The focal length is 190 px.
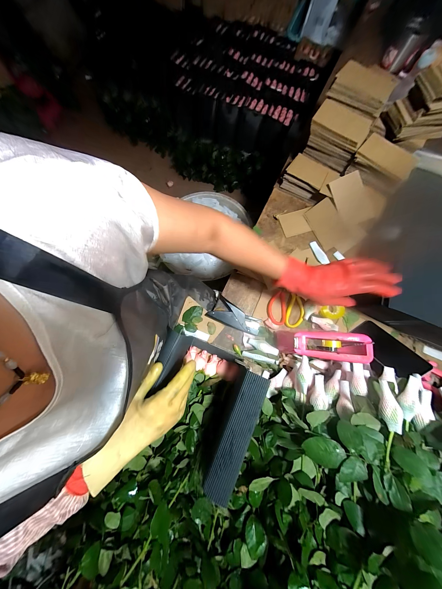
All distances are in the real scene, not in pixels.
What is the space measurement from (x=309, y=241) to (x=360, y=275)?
27.8 cm

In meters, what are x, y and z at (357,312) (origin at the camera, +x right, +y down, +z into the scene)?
(0.395, 0.051, 0.552)

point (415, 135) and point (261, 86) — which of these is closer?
point (415, 135)

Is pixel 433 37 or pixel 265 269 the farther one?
pixel 433 37

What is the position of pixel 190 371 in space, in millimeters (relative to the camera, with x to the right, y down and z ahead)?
(-54, 140, 346)

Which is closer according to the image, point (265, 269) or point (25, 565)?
point (265, 269)

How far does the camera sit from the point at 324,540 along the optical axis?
0.333 metres

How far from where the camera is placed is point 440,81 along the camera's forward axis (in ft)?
1.315

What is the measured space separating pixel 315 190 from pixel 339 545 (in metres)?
0.778

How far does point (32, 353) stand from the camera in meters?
0.151

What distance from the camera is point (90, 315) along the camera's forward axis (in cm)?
19.1

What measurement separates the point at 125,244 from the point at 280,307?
45.9 cm

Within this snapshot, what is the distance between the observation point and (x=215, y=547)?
404 millimetres

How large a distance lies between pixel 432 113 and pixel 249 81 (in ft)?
3.437

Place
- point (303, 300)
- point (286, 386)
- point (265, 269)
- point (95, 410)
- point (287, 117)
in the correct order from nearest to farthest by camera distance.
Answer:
point (95, 410)
point (265, 269)
point (286, 386)
point (303, 300)
point (287, 117)

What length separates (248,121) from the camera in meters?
1.101

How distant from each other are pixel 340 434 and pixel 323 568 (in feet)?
0.658

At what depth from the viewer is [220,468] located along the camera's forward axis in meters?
0.325

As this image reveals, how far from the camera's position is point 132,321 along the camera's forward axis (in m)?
0.244

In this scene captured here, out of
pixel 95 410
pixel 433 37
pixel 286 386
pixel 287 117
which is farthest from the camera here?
pixel 287 117

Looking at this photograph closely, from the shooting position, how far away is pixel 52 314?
6.27 inches

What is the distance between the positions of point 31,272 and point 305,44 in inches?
70.63

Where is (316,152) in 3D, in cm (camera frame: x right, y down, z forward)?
(28.3, -42.2, 56.6)
